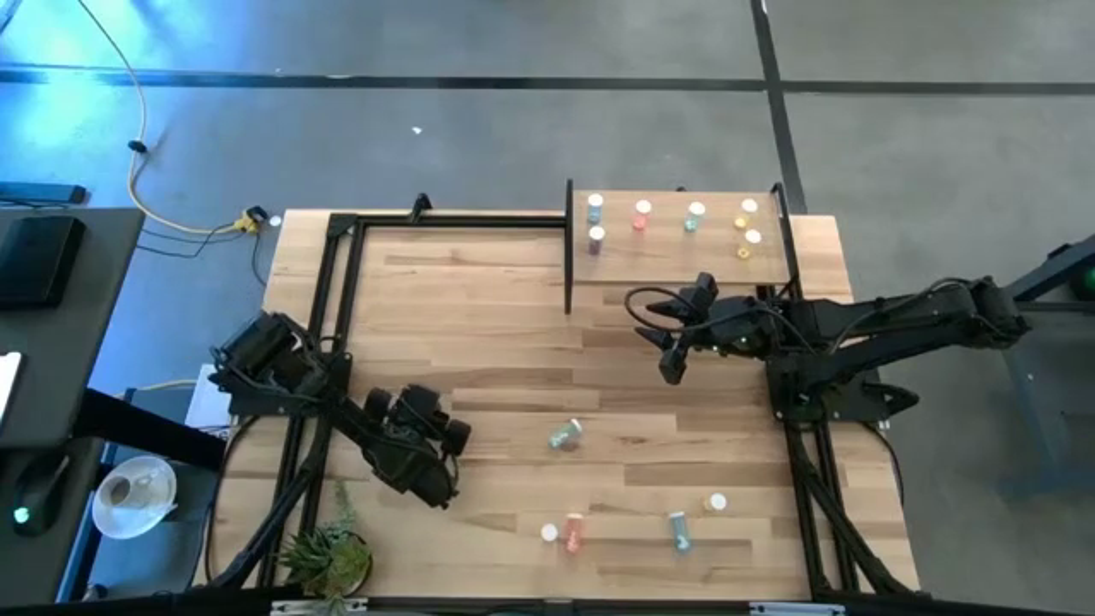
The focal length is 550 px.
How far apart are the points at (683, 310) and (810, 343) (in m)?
0.170
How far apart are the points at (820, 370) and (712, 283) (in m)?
0.241
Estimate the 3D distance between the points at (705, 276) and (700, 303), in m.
0.091
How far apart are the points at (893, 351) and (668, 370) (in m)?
0.351
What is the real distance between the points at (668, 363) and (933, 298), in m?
0.349
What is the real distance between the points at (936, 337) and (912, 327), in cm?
9.8
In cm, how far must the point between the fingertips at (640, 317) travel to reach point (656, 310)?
2.8
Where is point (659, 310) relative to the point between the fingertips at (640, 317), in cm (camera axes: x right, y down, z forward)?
3.0, -1.1, -0.2
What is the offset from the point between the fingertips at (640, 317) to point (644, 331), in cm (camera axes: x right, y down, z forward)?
0.0, 2.1, -2.9
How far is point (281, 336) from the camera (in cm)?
66.5
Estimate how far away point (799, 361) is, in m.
0.934
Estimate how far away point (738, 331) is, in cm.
70.1
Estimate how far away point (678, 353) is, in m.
0.797
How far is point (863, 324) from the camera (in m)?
0.718
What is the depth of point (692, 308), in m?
0.768
